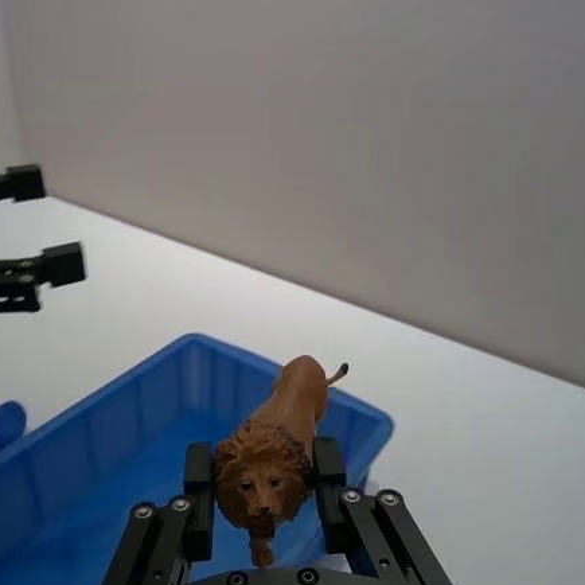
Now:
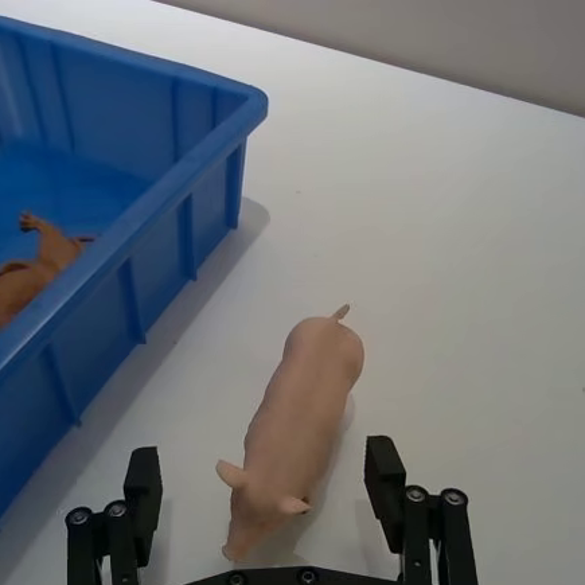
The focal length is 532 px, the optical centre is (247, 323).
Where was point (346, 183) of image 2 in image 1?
[448, 469]
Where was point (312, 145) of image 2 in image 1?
[419, 429]
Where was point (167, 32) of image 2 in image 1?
[300, 312]
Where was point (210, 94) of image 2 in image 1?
[350, 411]
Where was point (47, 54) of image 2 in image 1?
[232, 364]
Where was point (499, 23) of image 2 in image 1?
[574, 333]
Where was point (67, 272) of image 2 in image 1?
hidden
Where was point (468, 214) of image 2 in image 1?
[556, 510]
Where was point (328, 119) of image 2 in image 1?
[432, 403]
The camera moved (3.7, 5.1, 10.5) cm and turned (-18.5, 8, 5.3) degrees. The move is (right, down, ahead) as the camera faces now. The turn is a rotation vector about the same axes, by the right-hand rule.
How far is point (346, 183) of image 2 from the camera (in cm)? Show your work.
Same point in image 1: (448, 469)
Lens distortion: small
With the camera's turn undone = (448, 469) rotated by (18.5, -8, -5.3) degrees = (366, 277)
Disparity in y = 277 − 183 = 94 px
Pixels from centre = 277 − 323 = -46 px
Depth = (focal length × move down − pixels from centre × move ahead) / disparity = (532 × 5.1 − (-46) × 10.5) / 94 = (2713.2 − (-483)) / 94 = 3196.2 / 94 = 34.0 cm
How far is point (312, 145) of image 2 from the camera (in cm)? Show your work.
Same point in image 1: (419, 429)
Lens distortion: small
With the camera's turn undone = (419, 429) rotated by (18.5, -8, -5.3) degrees = (339, 242)
Disparity in y = 242 − 145 = 97 px
Pixels from centre = 242 − 323 = -81 px
Depth = (focal length × move down − pixels from centre × move ahead) / disparity = (532 × 5.1 − (-81) × 10.5) / 97 = (2713.2 − (-850.5)) / 97 = 3563.7 / 97 = 36.7 cm
